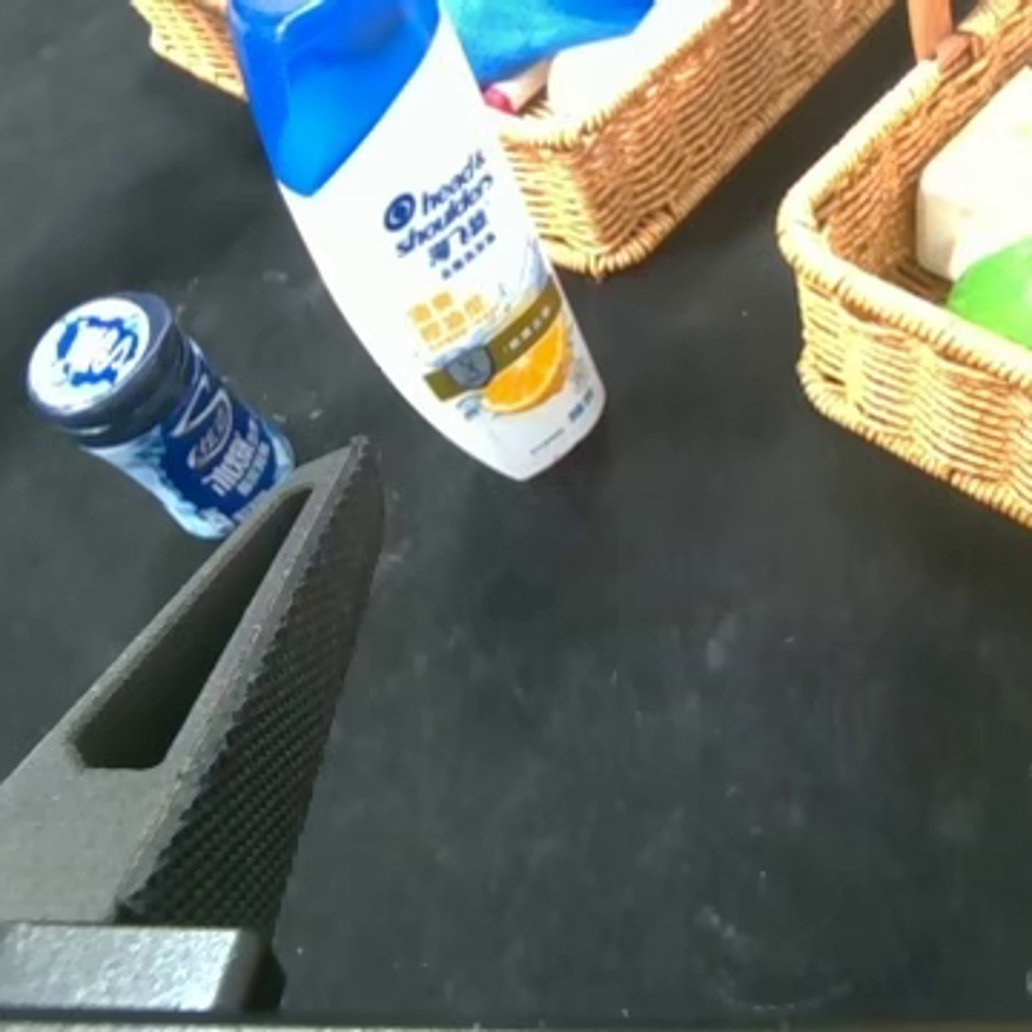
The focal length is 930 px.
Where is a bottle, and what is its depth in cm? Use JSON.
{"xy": [374, 118], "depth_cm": 21.4}
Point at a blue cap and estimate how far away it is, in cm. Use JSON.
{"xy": [328, 53], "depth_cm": 20.2}
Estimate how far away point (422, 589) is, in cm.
30.9
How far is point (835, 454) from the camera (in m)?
0.299
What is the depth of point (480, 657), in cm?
29.1
